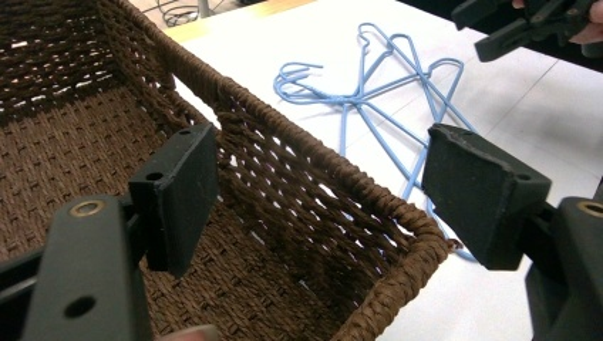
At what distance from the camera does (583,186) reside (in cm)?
30.1

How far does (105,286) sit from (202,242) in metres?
0.185

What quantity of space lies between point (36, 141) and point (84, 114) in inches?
1.93

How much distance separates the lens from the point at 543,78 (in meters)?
0.438

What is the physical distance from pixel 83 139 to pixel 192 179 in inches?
10.60

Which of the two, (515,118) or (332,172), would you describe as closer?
(332,172)

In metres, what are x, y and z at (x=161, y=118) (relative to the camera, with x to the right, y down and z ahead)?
(-0.139, -0.052, 0.305)

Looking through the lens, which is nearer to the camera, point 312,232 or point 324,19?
point 312,232

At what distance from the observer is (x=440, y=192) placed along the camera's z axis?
10.6 cm

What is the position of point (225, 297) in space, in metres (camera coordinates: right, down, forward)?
(-0.051, 0.084, 0.204)

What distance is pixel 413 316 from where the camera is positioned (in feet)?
0.681

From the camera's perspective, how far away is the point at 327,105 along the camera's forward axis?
36.5cm

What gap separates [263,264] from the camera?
22.1cm

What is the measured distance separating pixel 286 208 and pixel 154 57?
0.166 meters

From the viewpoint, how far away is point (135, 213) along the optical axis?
0.255 feet

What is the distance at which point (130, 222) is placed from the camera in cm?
7.4

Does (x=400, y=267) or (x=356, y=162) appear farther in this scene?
(x=356, y=162)

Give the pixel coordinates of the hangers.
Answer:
(356, 100)
